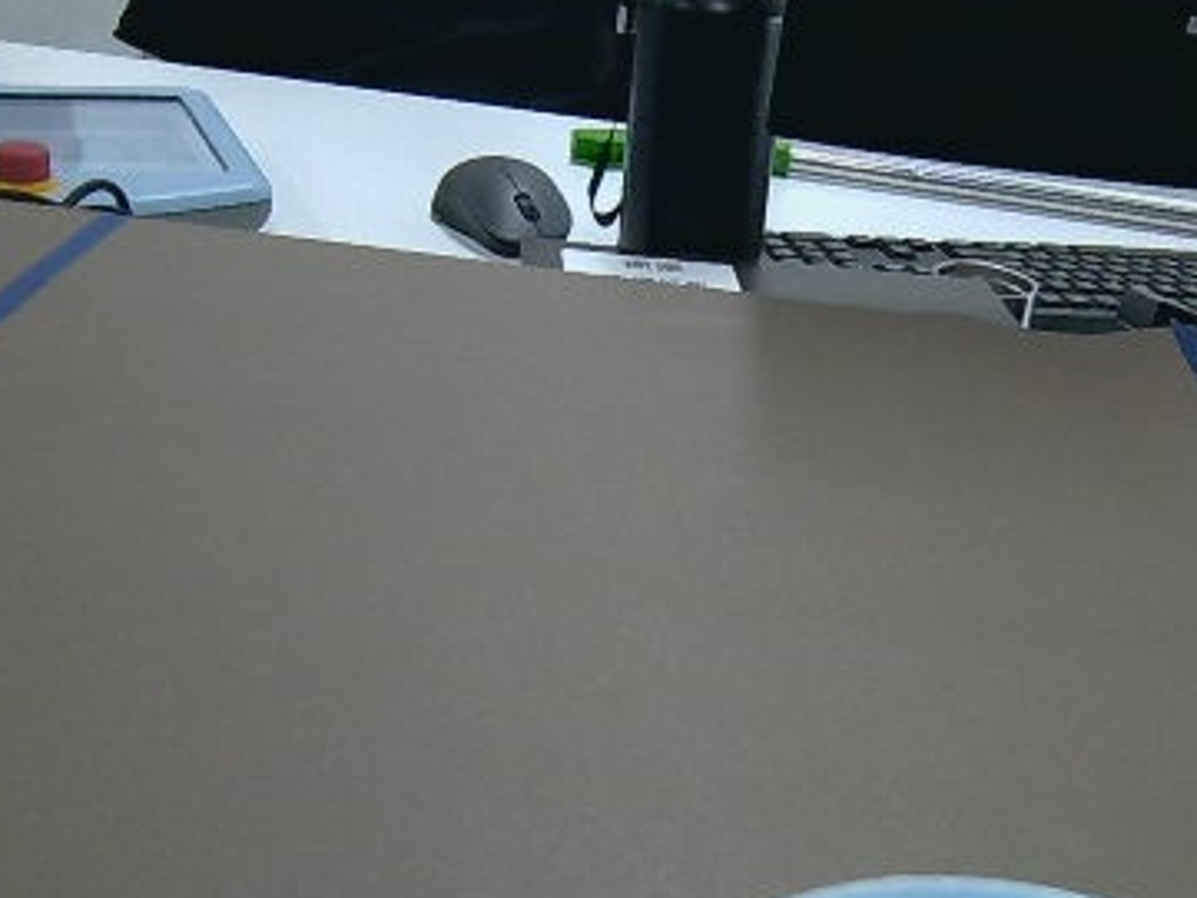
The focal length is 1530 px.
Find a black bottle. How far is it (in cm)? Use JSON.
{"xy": [704, 61], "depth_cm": 66.7}
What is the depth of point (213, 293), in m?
0.492
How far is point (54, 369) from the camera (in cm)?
43.0
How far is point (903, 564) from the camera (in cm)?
40.2
